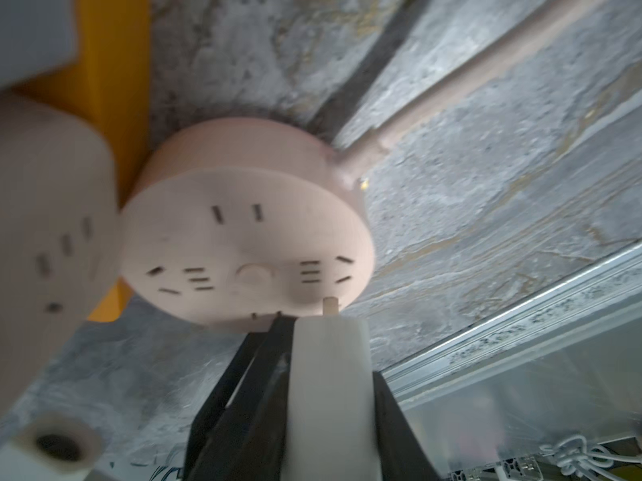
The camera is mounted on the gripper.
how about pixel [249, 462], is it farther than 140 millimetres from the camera Nope
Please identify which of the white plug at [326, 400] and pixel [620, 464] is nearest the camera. The white plug at [326, 400]
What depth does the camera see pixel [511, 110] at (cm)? 10.4 centimetres
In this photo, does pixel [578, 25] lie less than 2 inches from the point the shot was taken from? Nope
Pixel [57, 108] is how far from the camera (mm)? 68 millimetres
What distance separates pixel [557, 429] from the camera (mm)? 386 millimetres
